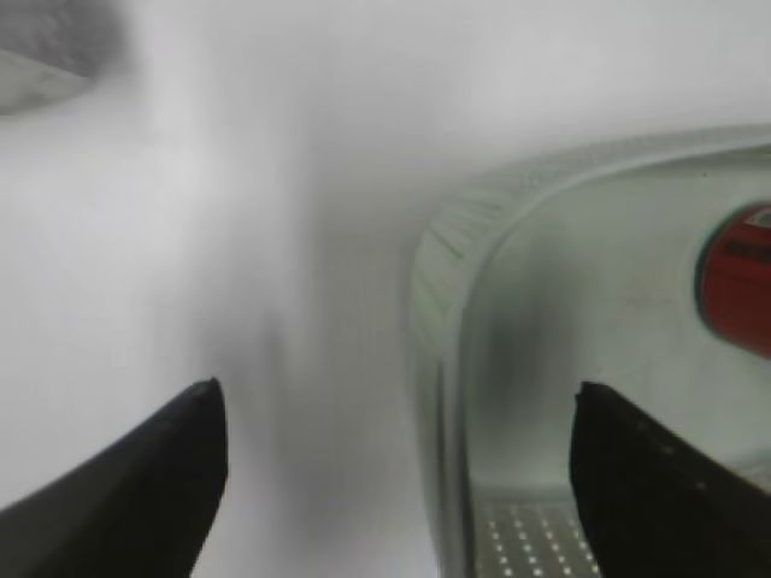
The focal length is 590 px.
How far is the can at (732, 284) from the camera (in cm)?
19.8
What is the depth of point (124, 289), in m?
0.180
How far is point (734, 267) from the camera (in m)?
0.190
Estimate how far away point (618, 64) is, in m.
0.187
